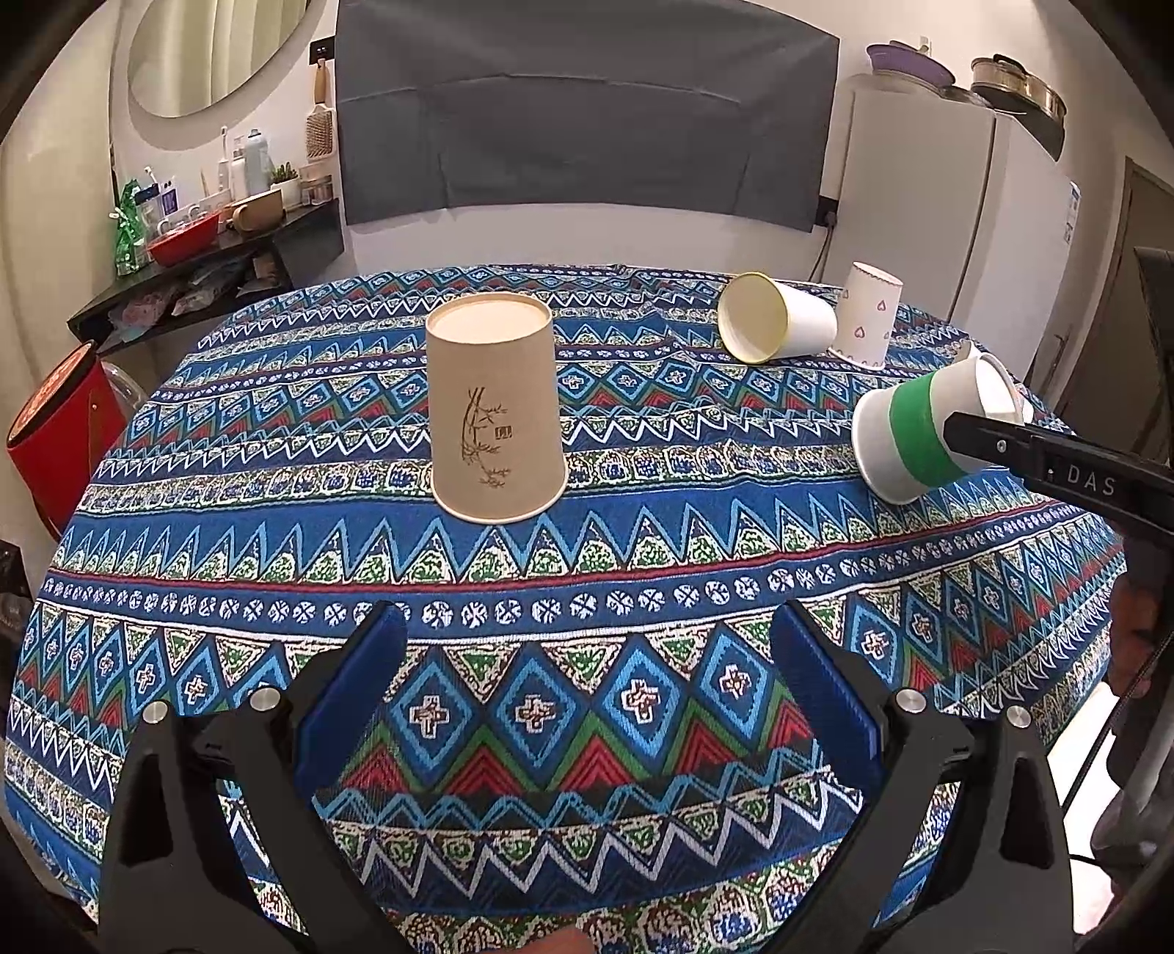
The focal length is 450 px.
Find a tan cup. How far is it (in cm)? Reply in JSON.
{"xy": [499, 465], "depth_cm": 18.6}
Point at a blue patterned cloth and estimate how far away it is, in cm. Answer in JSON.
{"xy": [585, 743], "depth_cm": 13.3}
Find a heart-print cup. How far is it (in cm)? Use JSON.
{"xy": [866, 310], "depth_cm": 33.8}
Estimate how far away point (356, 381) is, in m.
0.291
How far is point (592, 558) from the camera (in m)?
0.192
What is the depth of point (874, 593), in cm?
18.0
